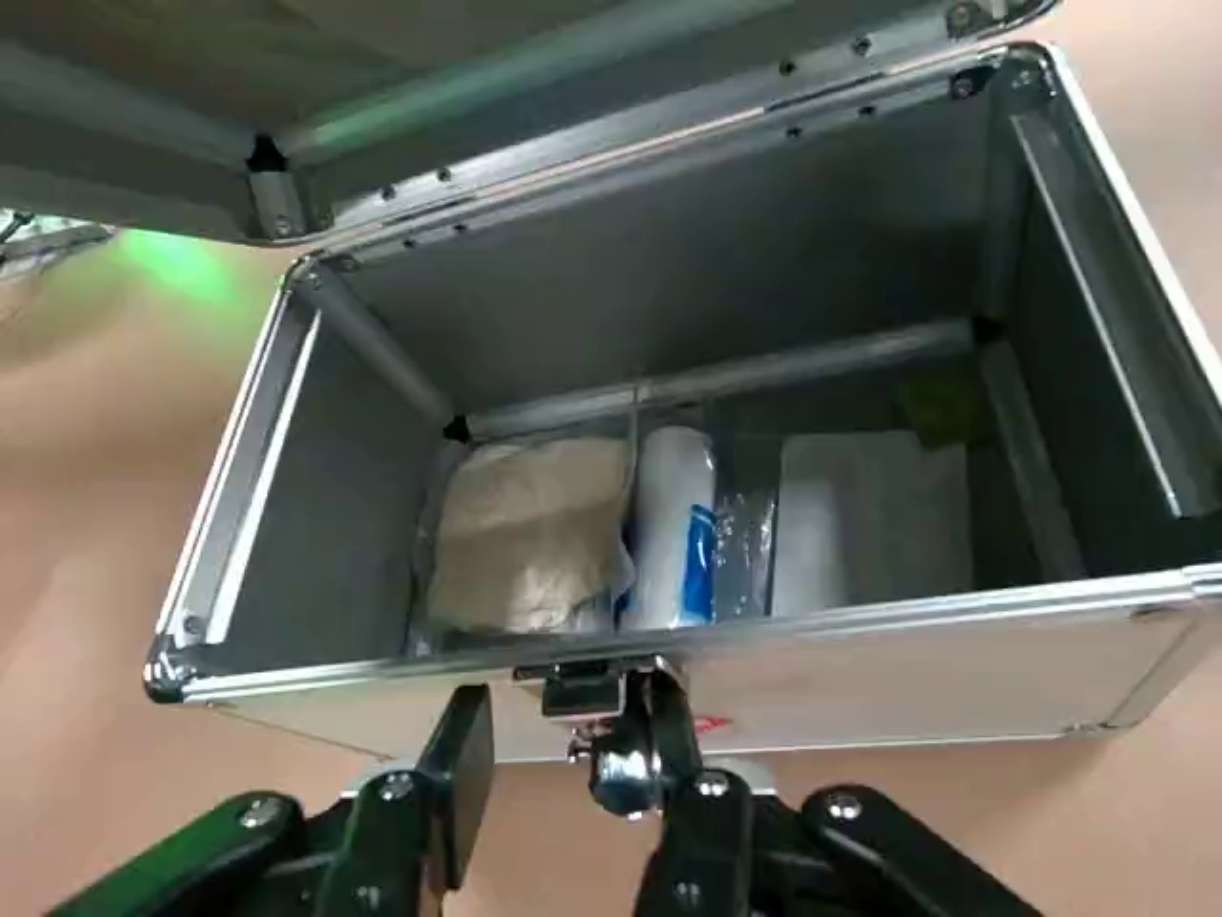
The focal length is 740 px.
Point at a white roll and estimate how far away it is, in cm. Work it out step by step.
Pixel: (676, 469)
Endpoints: (634, 527), (715, 531)
Apparent size = sqrt((715 - 634)^2 + (531 - 527)^2) = 81 px
Physical size ≈ 3.0 cm
Distance = focal length * physical size / apparent size = 740 * 3.0 / 81 = 27.4 cm
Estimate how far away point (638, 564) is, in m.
0.263
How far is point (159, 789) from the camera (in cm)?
31.7
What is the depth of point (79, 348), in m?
0.557
